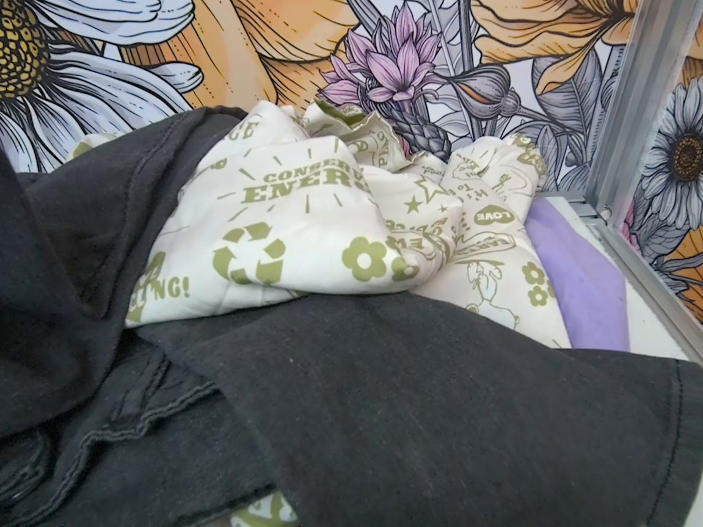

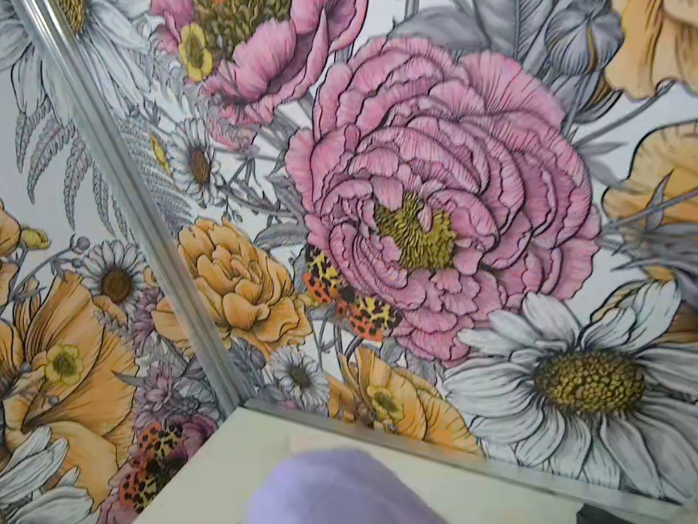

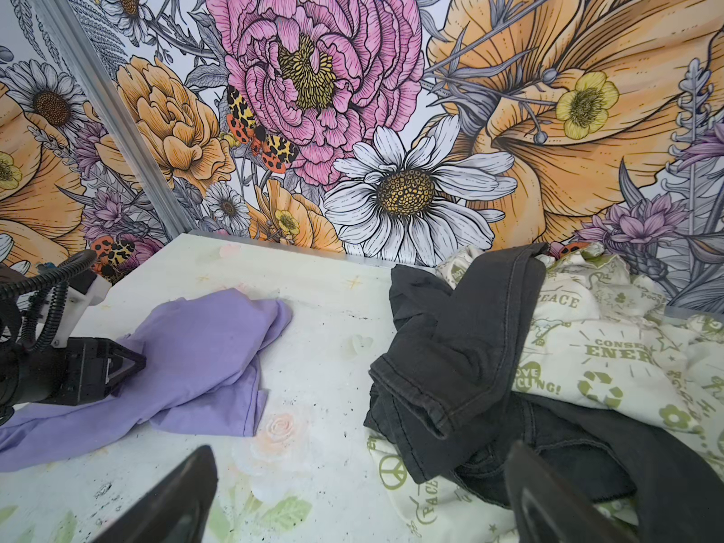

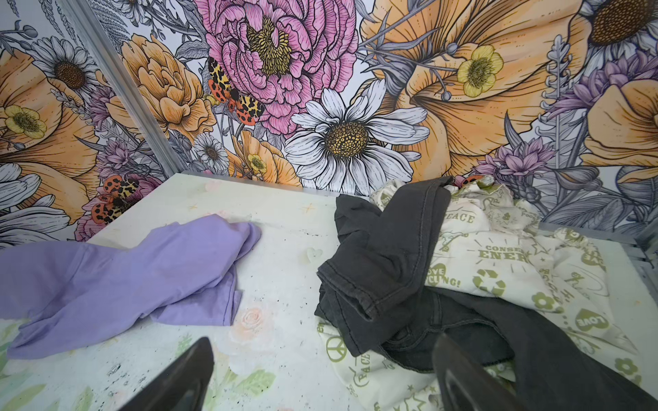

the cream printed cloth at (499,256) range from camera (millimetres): 278
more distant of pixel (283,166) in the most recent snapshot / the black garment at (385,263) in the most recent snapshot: pixel (283,166) in the most recent snapshot
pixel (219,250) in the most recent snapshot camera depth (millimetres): 451
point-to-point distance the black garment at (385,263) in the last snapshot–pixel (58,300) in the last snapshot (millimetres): 630
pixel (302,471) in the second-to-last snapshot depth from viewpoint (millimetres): 341
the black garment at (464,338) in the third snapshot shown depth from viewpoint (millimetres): 333
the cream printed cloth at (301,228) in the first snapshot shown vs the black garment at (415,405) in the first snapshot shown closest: black garment
